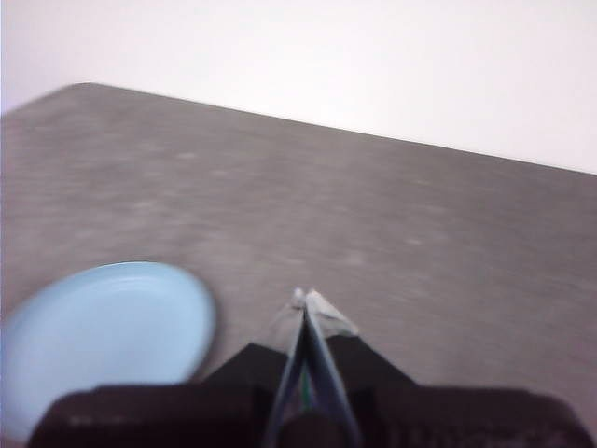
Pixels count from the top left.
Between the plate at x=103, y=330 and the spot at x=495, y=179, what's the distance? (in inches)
23.7 in.
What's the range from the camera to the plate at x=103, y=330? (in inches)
17.1 in.
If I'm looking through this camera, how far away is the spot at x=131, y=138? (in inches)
30.4 in.
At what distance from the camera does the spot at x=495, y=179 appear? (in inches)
26.9 in.
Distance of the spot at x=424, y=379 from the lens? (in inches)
16.0 in.
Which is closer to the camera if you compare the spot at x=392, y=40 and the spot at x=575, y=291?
The spot at x=575, y=291.
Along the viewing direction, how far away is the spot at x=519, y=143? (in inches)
28.3 in.
